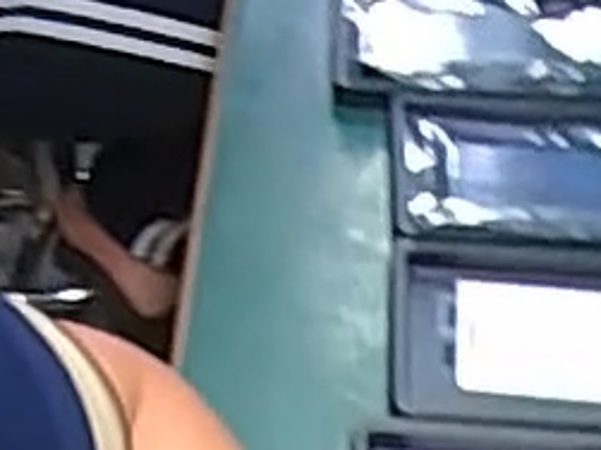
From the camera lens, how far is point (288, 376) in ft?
1.957

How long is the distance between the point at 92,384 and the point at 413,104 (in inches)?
13.69

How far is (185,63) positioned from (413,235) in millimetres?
483

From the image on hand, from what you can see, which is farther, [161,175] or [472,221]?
[161,175]

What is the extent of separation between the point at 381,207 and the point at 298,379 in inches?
3.74

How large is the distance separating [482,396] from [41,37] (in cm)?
60.2

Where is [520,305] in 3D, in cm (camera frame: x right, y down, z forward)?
(8.9, 3.2, 62.1)

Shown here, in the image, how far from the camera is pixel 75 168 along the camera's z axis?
135.1 cm

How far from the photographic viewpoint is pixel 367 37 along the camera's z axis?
2.383ft

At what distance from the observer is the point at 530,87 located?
0.713m

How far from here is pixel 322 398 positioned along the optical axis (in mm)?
585

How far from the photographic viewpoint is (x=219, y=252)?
0.646 meters

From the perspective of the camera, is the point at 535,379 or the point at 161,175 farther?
the point at 161,175

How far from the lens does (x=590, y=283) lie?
2.066ft

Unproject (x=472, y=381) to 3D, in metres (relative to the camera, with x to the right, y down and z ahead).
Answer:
(0.066, 0.060, 0.592)

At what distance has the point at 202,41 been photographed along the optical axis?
42.27 inches

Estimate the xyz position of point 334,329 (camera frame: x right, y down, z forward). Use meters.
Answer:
(0.013, 0.041, 0.606)

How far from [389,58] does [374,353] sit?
17.5 centimetres

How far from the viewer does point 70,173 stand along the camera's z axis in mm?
1360

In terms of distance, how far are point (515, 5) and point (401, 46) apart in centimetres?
6.8
